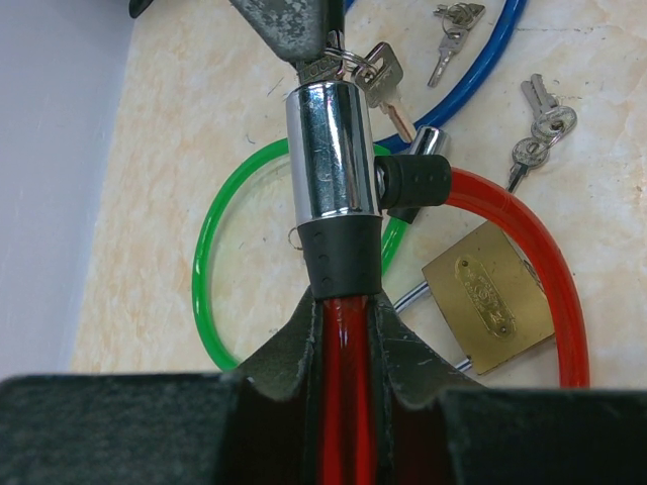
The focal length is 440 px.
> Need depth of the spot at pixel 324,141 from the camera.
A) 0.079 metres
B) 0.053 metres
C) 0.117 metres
C)
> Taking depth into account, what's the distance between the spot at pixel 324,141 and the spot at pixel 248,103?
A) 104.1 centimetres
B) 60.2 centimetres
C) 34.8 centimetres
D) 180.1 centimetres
C)
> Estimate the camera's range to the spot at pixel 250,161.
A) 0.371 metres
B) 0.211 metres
A)
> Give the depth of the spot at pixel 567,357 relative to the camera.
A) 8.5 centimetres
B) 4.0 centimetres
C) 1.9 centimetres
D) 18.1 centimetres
D)
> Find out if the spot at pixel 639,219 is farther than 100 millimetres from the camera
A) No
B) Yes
B)
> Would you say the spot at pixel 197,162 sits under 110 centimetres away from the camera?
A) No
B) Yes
B)
